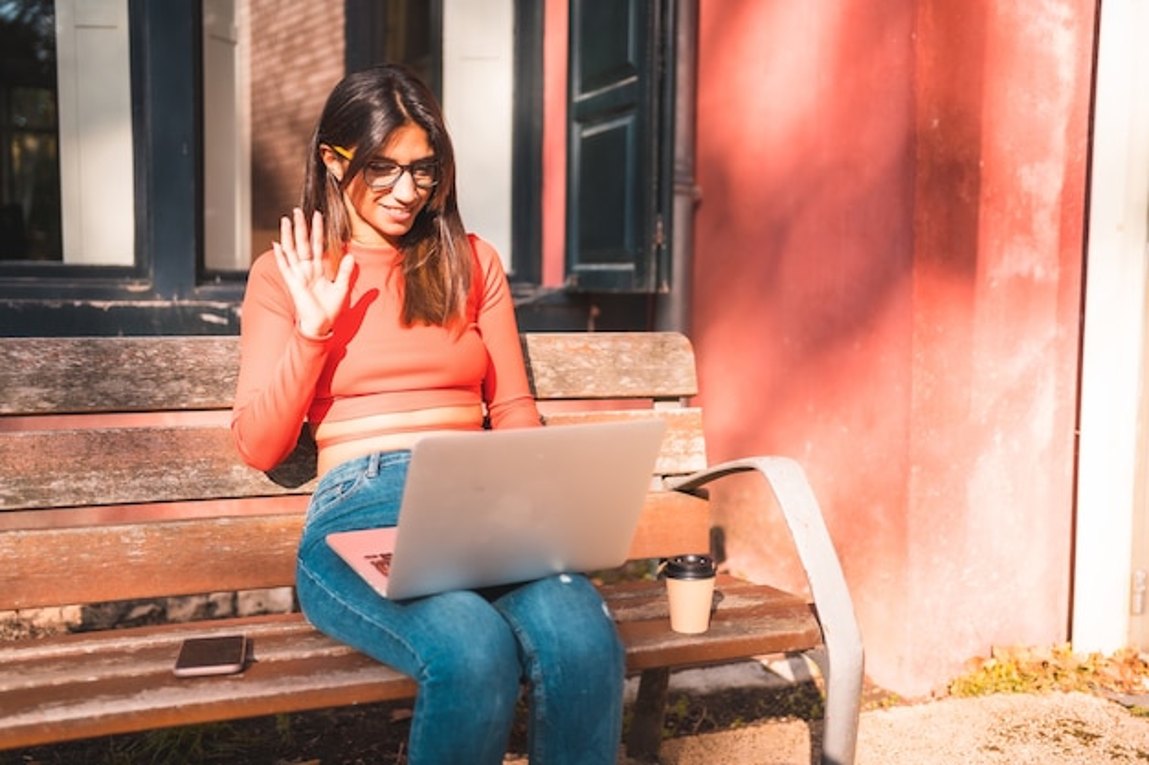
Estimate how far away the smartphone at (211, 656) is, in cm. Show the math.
Edge pixels: (176, 658), (248, 653)
Physical span across the view ≈ 11.6 cm
Apparent span = √((248 - 176)² + (658 - 653)²) = 72 px
Focal length ≈ 1240 px
Distance = focal length × physical span / apparent span = 1240 × 11.6 / 72 = 199.8 cm
